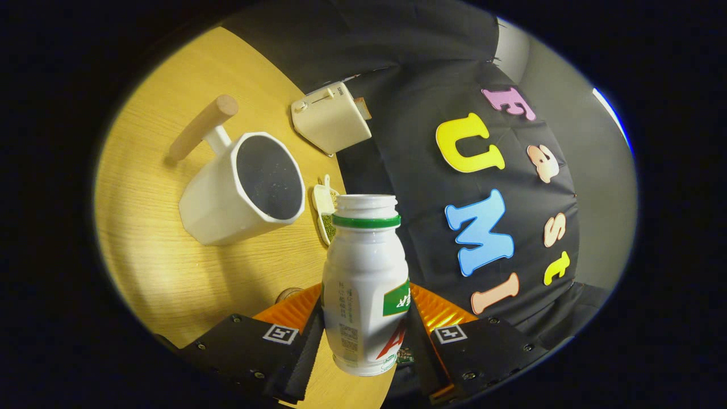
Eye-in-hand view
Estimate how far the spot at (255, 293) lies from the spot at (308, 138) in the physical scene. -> about 38.7 cm
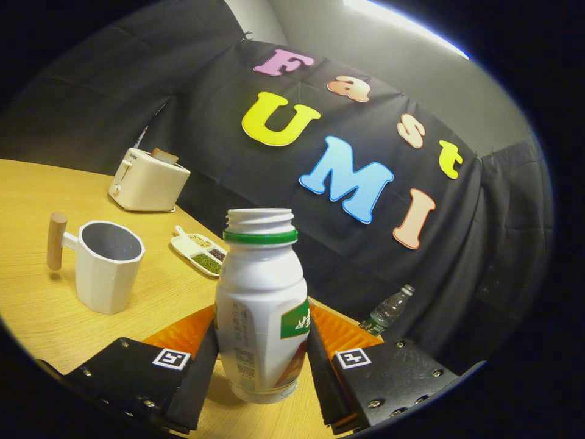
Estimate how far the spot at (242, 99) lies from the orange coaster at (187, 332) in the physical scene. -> about 92.4 cm
